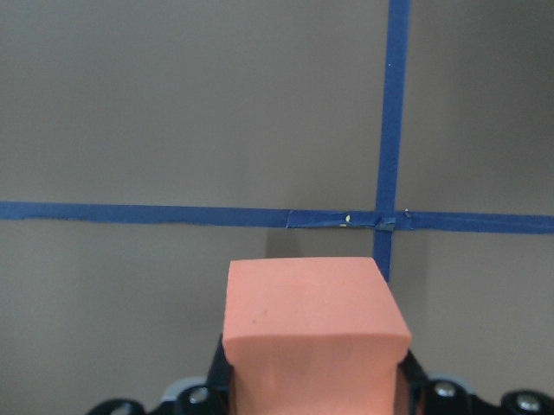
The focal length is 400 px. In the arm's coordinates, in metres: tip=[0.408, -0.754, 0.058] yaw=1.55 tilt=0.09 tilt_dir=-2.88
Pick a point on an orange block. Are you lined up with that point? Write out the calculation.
Orange block: pixel (316, 333)
Spot straight below the gripper: (308, 353)
Offset right in the picture ≈ 0.003 m
Offset up in the picture ≈ 0.013 m
Picture right, in the arm's axes = (cos(yaw), sin(yaw)) = (cos(1.55), sin(1.55)) = (0.021, 1.000)
Picture up, in the arm's axes = (-sin(yaw), cos(yaw)) = (-1.000, 0.021)
Move = offset right * picture right + offset up * picture up = 0.003 * (0.021, 1.000) + 0.013 * (-1.000, 0.021) = (-0.013, 0.003) m
Goal = tip + move = (0.408, -0.754) + (-0.013, 0.003) = (0.395, -0.751) m
Distance to move = sqrt((-0.013)^2 + 0.003^2) = 0.013 m
Lined up (within 0.02 m)? 0.013 < 0.02, so yes
